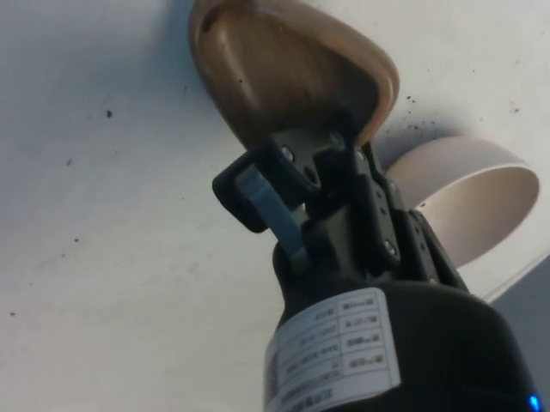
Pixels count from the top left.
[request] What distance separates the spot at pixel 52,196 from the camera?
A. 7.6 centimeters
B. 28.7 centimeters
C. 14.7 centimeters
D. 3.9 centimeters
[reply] B
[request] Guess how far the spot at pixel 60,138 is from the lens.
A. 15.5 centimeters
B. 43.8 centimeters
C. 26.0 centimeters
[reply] C
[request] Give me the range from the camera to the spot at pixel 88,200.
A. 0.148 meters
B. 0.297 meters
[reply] B
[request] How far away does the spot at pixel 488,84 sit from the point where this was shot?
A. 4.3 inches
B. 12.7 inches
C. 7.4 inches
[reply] B
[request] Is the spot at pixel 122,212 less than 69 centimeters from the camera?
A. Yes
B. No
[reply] A
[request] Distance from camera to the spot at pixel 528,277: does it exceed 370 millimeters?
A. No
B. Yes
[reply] B
